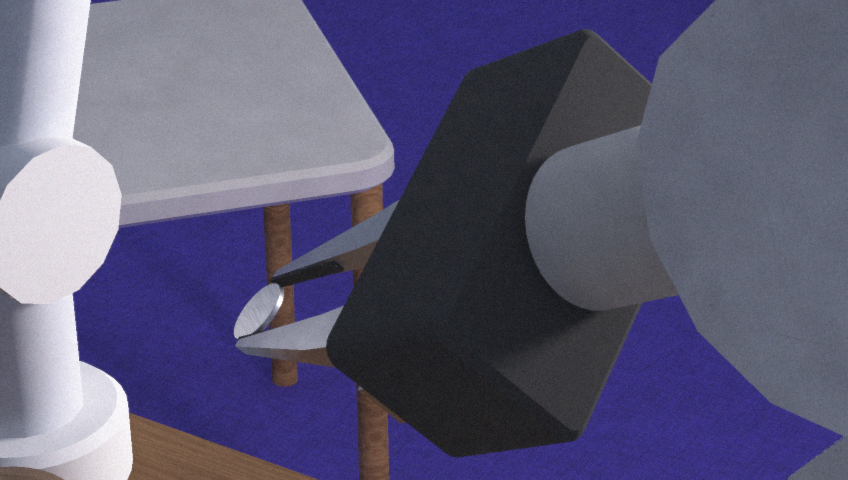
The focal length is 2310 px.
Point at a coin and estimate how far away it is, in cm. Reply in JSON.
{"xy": [259, 310], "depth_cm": 80.3}
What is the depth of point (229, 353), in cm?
256.1
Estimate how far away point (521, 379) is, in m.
0.639
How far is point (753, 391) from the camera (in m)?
2.480
